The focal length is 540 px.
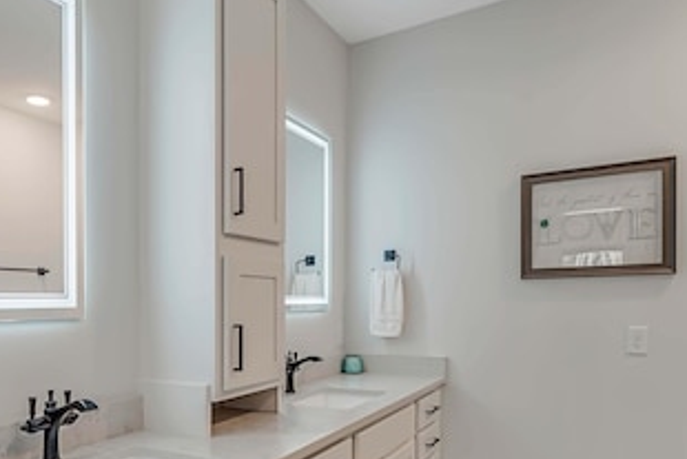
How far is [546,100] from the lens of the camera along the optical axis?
2722 millimetres

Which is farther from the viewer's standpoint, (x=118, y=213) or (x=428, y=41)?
(x=428, y=41)

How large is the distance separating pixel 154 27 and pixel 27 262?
2.84ft

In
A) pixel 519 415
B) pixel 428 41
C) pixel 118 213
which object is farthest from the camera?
pixel 428 41

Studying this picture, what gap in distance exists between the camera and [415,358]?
110 inches

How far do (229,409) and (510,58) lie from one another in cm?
211

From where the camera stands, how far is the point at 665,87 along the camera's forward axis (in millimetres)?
2514

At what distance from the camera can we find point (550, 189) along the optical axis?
262 centimetres

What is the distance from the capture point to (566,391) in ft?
8.18

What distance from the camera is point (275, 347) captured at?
1.87 metres

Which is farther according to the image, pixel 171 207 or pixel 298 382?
pixel 298 382

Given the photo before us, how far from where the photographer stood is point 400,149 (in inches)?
119

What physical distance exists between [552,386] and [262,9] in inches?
79.2

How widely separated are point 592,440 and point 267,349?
1.60 metres

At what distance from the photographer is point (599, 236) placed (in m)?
2.50

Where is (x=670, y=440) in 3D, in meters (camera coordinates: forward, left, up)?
(2.30, -1.36, -0.91)

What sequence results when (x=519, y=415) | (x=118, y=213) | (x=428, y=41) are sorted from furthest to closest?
1. (x=428, y=41)
2. (x=519, y=415)
3. (x=118, y=213)

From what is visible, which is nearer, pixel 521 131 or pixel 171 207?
pixel 171 207

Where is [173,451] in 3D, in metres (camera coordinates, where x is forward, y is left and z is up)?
(1.36, 0.47, -0.61)

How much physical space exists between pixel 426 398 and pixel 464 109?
1442 mm

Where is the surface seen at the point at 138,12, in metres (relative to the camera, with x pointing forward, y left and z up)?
(1.83, 0.68, 0.69)

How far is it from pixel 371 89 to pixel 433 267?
1058 mm

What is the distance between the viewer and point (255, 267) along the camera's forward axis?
5.89 feet
